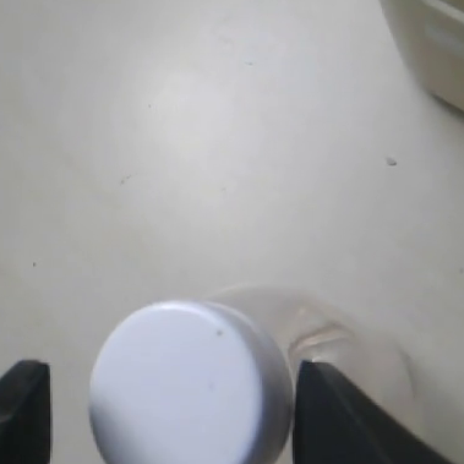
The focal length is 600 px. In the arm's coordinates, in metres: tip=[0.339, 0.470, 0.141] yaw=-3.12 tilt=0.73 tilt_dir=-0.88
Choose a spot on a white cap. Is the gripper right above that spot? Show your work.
White cap: pixel (187, 396)
Spot straight below the gripper: (175, 403)
Error right in the image ≈ 0.007 m
Error up in the image ≈ 0.002 m
Image right, in the arm's axes = (cos(yaw), sin(yaw)) = (cos(-3.12), sin(-3.12)) = (-1.000, -0.022)
Image up, in the arm's axes = (-sin(yaw), cos(yaw)) = (0.022, -1.000)
Move = error right × image right + error up × image up = 0.007 × (-1.000, -0.022) + 0.002 × (0.022, -1.000) = (-0.007, -0.002) m
New position = tip + move = (0.339, 0.470) + (-0.007, -0.002) = (0.332, 0.468) m
Distance to move = √((-0.007)² + (-0.002)²) = 0.007 m
Lined up (within 0.02 m)? 0.007 < 0.02, so yes
